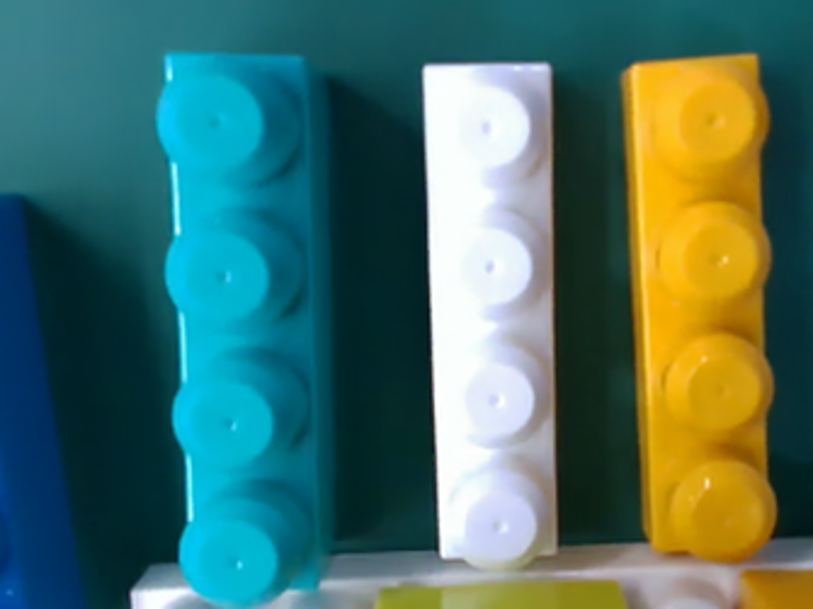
| grip width for the yellow brick at x=695, y=110 | 0.03 metres |
| the yellow brick at x=695, y=110 size along longest axis | 0.12 metres |
| the yellow brick at x=695, y=110 distance from viewpoint | 0.25 metres |
